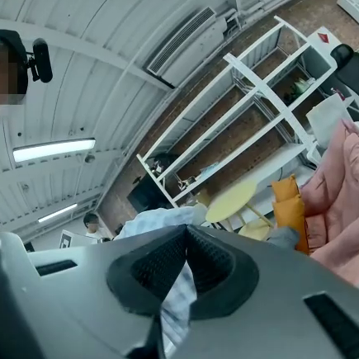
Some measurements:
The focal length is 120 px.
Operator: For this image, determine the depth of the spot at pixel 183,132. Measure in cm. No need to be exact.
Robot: I'd estimate 220 centimetres.
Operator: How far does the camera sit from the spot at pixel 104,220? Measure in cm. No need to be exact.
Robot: It's 511 centimetres away.
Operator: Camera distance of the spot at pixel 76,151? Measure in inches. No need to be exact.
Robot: About 84 inches from the camera.
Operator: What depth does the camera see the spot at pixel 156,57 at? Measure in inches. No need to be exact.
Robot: Its depth is about 49 inches.
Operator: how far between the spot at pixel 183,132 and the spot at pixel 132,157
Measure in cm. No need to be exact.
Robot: 163 centimetres or so.
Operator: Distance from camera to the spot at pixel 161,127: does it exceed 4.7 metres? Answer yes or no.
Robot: no
